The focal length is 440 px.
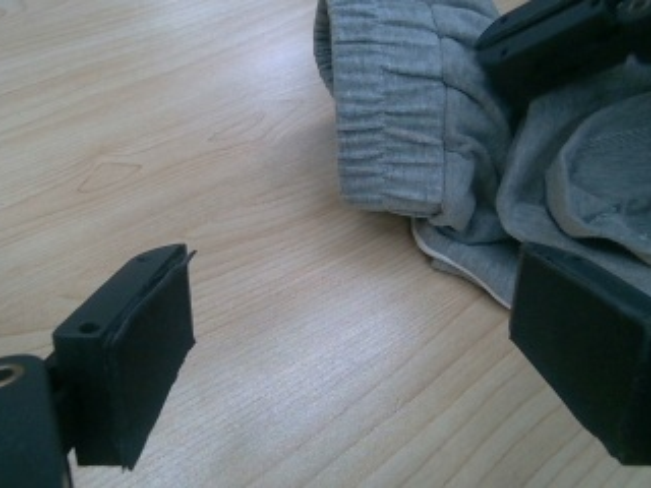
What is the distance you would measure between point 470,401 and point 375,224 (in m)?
0.09

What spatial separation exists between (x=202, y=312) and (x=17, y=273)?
0.08m

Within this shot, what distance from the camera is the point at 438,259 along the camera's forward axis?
19.9cm

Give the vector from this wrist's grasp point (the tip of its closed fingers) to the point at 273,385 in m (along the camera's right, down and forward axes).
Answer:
(-0.024, 0.046, 0.053)

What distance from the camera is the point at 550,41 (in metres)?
0.15

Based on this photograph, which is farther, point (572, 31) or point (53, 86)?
point (53, 86)

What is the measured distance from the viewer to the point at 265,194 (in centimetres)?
21.6

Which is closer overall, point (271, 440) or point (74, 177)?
point (271, 440)

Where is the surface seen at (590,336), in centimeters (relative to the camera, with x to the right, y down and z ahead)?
(4.6, 1.6, 7.8)

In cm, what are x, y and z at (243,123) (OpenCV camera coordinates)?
(-4.6, -6.7, 24.2)

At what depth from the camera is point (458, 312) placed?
192 millimetres

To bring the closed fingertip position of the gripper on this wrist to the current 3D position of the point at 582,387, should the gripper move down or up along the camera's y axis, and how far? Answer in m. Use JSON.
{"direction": "down", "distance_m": 0.018}

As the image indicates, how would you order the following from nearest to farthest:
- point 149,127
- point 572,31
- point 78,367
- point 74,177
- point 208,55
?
point 78,367, point 572,31, point 74,177, point 149,127, point 208,55

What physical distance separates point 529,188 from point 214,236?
0.437ft

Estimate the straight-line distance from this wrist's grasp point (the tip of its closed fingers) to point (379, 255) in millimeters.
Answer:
92

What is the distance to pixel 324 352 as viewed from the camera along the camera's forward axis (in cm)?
17.6

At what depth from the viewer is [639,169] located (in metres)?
0.16

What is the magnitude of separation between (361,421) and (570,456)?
78mm

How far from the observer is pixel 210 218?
0.20 m

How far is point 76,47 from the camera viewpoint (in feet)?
0.86

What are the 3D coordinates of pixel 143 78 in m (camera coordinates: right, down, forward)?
(-0.107, -0.097, 0.254)

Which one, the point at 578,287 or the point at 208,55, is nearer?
the point at 578,287

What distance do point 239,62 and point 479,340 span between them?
210mm

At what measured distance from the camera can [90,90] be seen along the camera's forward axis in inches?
9.59

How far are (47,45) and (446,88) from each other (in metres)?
0.24

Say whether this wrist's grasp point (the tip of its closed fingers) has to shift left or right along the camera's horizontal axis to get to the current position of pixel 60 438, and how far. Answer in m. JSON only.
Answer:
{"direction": "left", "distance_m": 0.036}

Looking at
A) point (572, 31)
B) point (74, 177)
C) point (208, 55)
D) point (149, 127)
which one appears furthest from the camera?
point (208, 55)
